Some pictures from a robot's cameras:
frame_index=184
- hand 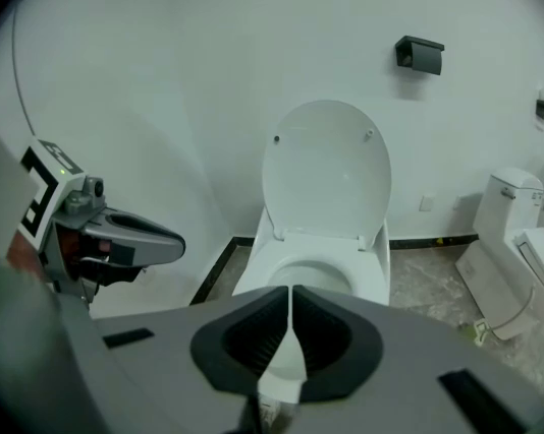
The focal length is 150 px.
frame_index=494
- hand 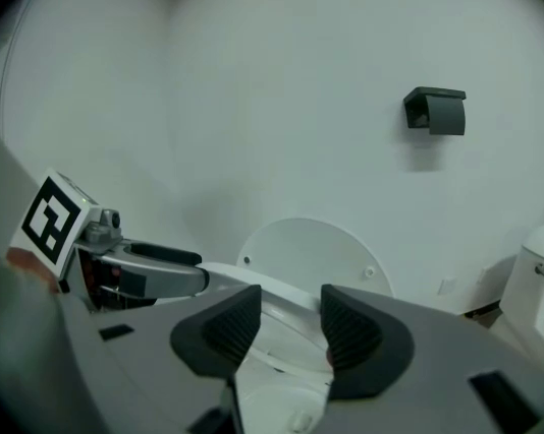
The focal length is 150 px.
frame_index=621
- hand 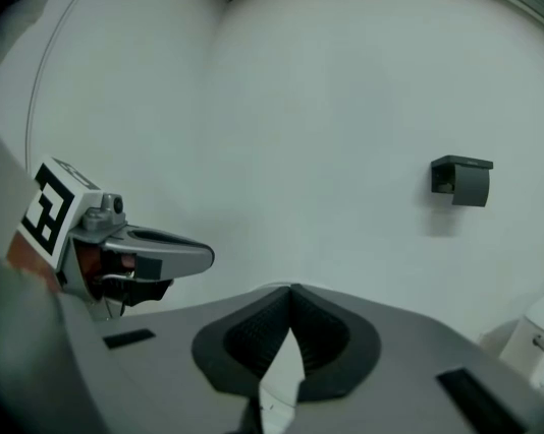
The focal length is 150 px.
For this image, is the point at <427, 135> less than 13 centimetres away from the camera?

No.

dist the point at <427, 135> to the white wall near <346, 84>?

About 32.2 centimetres.

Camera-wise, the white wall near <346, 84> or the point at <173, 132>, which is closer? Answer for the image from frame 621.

The white wall near <346, 84>.

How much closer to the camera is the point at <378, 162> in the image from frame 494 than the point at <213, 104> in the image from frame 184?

23.9 centimetres.

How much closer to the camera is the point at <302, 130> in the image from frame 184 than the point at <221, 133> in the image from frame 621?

27.0 centimetres.

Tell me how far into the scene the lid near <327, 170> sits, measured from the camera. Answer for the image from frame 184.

About 39.0 centimetres.

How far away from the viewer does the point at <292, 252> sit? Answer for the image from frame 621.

About 56.2 centimetres.

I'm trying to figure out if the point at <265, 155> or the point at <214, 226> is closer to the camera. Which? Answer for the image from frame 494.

The point at <265, 155>.

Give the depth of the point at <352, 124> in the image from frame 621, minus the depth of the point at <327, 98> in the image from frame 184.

-9.4 centimetres.

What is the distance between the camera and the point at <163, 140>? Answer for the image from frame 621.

About 59.4 centimetres.

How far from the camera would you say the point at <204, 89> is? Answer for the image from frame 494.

About 52.5 centimetres.

